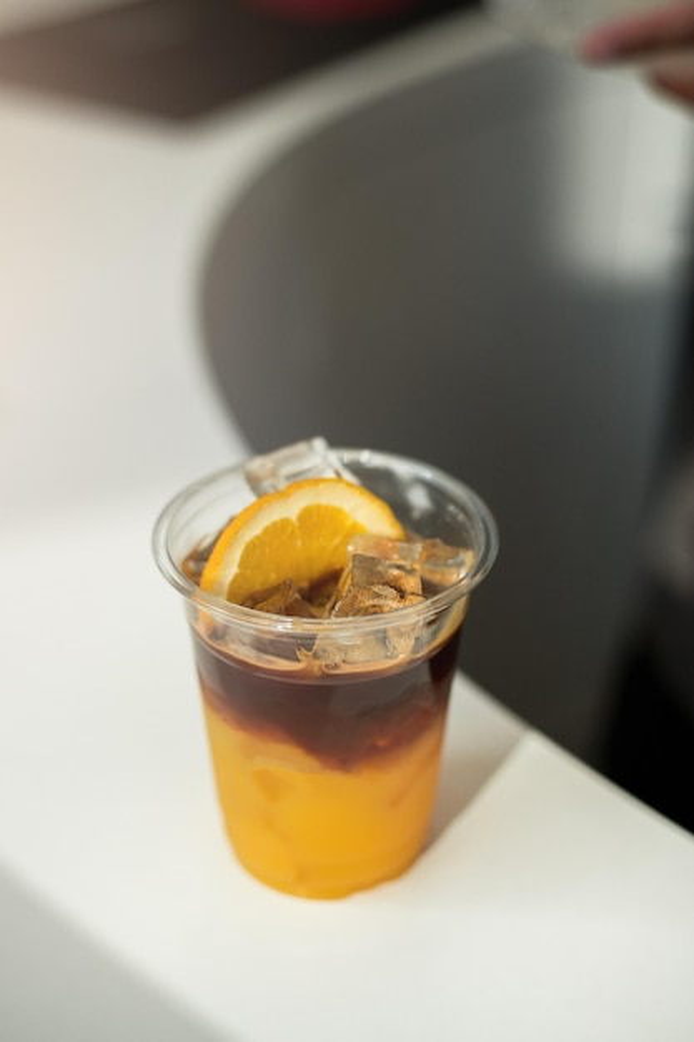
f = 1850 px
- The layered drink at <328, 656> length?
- about 13cm
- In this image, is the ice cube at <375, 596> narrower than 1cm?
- no
